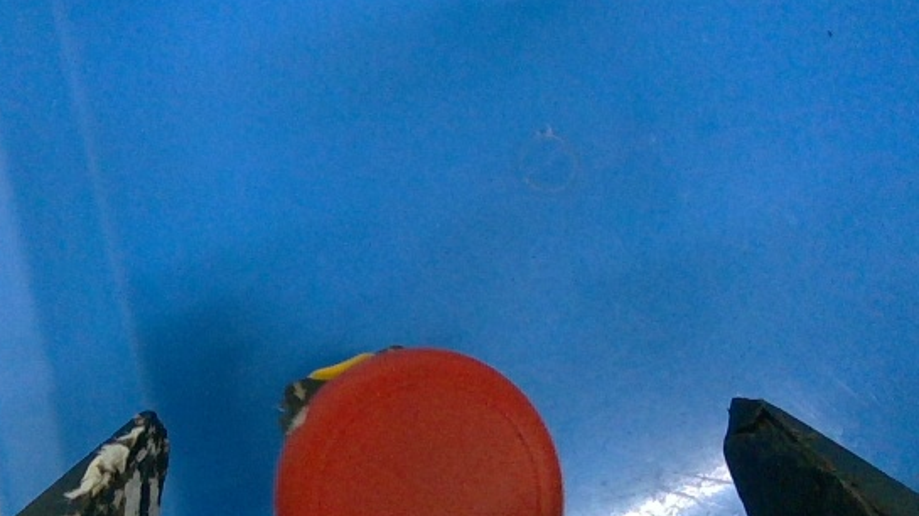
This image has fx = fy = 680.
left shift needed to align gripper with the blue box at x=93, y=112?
Yes.
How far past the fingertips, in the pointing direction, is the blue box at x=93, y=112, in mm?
87 mm.
